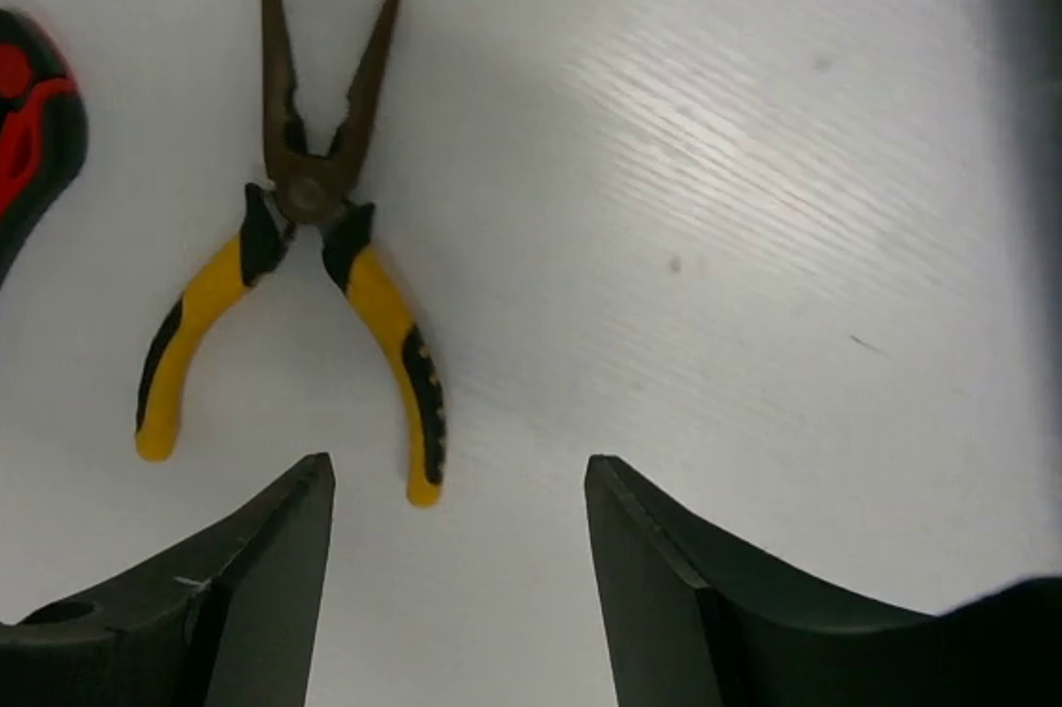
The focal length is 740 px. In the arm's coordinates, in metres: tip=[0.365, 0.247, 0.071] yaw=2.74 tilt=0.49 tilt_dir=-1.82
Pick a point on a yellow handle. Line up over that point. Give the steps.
Yellow handle: at (217, 285)
Spot straight below the gripper: (481, 336)
Gap right in the picture ≈ -0.075 m
Gap up in the picture ≈ 0.019 m
Picture right, in the arm's axes = (cos(yaw), sin(yaw)) = (cos(2.74), sin(2.74)) = (-0.920, 0.391)
Picture up, in the arm's axes = (-sin(yaw), cos(yaw)) = (-0.391, -0.920)
Move = gap right × picture right + gap up × picture up = -0.075 × (-0.920, 0.391) + 0.019 × (-0.391, -0.920) = (0.062, -0.047) m
New position = tip + move = (0.365, 0.247) + (0.062, -0.047) = (0.427, 0.200) m
Length of the move = √(0.062² + (-0.047)²) = 0.078 m
Lined up before the move (within 0.02 m)? 0.078 ≥ 0.02, so no
